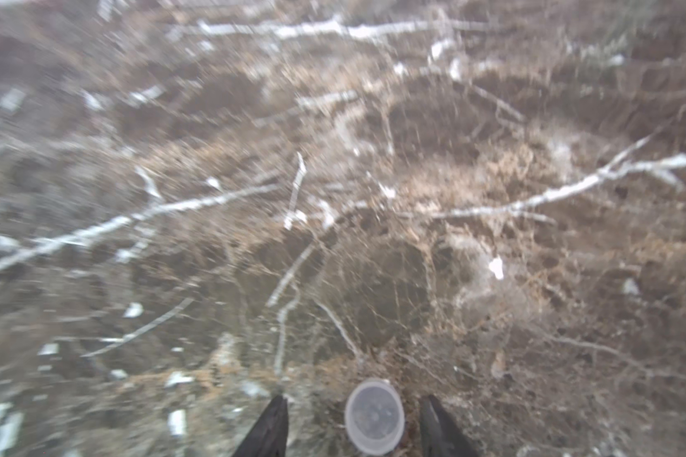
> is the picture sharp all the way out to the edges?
no, it's blurry toward the edges
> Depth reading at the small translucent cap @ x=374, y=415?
~5.4 inches
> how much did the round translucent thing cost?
can't tell from a photo
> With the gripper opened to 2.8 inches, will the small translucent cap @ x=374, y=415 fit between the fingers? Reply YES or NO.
YES
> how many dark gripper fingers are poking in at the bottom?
two
